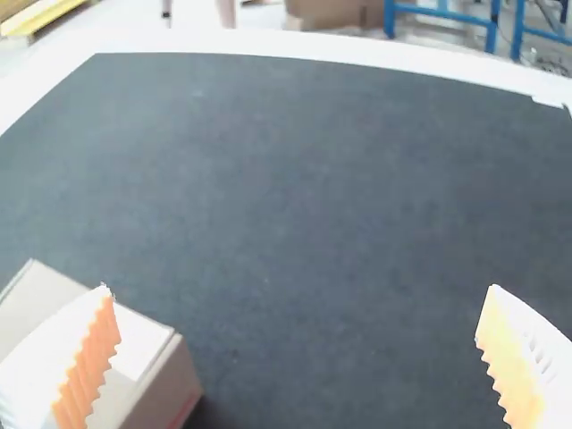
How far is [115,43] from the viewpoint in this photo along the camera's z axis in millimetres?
1043

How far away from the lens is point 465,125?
0.702m

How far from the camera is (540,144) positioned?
669mm

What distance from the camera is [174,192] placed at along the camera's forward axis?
0.600 metres

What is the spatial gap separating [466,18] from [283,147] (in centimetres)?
301.8

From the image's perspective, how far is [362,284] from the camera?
19.05 inches

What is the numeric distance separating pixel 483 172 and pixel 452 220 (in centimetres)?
11.4

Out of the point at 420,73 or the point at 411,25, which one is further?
the point at 411,25

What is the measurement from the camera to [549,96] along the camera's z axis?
2.613 ft

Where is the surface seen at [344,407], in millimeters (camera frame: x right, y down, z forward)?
(43, 151, 384)

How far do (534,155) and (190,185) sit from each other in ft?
1.619

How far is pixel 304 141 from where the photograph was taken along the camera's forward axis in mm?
674

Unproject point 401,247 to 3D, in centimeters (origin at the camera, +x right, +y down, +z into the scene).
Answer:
(11.7, 2.3, 52.0)

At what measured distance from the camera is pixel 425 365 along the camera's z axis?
1.341 ft

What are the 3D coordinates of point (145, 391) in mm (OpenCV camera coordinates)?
(-99, 112, 301)

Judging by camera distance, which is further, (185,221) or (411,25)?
(411,25)

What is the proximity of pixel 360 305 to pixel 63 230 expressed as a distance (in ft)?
1.214

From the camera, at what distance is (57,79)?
36.37 inches

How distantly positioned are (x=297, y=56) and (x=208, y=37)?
0.794ft

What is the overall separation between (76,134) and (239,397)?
54.2 cm

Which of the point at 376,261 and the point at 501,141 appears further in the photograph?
the point at 501,141

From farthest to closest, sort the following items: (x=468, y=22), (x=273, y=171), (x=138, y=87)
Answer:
(x=468, y=22) > (x=138, y=87) > (x=273, y=171)

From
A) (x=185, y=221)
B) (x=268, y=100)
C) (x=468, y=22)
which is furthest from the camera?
(x=468, y=22)
